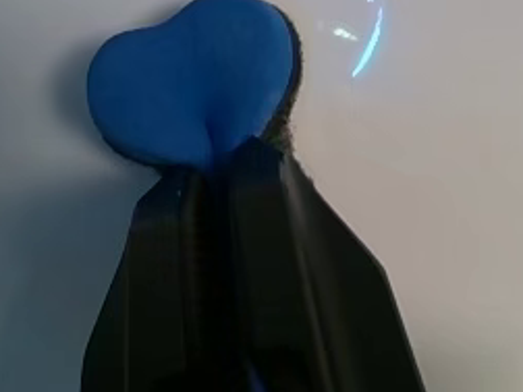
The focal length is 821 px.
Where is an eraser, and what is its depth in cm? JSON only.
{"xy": [187, 77], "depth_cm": 13.1}
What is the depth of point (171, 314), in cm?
9.4
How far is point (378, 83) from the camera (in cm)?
15.9
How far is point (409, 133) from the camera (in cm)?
16.0
